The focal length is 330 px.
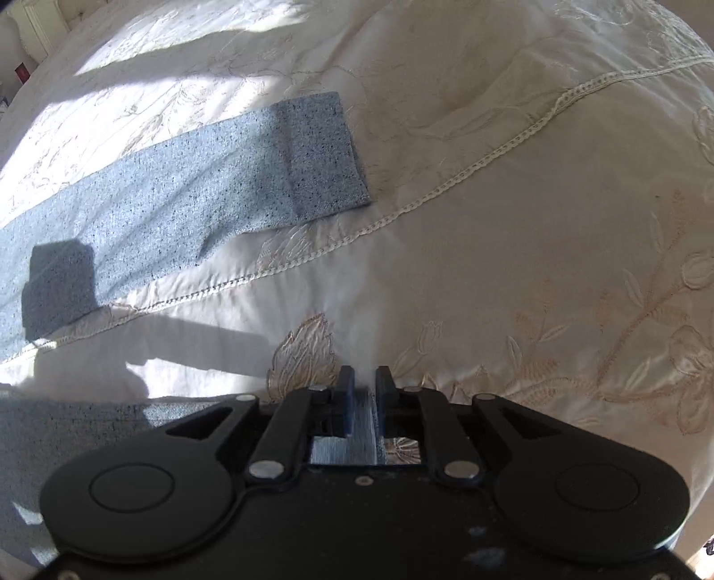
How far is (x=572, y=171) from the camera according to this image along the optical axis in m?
0.14

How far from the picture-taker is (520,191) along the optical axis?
16.3 cm

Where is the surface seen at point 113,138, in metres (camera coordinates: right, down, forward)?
(-0.312, -0.193, 0.288)

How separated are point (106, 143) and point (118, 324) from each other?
0.848 ft

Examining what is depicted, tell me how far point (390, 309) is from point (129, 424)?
198 mm

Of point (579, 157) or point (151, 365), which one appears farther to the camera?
point (151, 365)

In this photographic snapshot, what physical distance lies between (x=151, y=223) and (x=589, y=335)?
31.7cm

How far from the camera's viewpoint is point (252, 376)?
190 millimetres

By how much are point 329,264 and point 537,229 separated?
0.415 ft

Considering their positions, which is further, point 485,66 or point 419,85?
point 419,85

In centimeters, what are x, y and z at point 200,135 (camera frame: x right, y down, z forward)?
(-16.3, -15.7, 27.0)

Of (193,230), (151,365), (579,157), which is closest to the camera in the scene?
(579,157)

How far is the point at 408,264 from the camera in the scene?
0.645 ft

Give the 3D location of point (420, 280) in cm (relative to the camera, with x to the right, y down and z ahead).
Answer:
(3.1, -0.8, 19.1)

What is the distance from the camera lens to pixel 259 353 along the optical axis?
194 millimetres

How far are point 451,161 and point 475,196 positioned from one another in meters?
0.03

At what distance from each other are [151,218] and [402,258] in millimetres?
218

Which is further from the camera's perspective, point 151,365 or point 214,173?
point 214,173

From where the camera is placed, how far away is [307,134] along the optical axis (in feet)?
0.84

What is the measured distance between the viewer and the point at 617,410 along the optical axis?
110mm

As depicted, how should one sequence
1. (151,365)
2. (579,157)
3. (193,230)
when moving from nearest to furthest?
(579,157) < (151,365) < (193,230)

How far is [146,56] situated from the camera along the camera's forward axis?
39.1 centimetres

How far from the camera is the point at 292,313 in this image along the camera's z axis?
0.661 ft
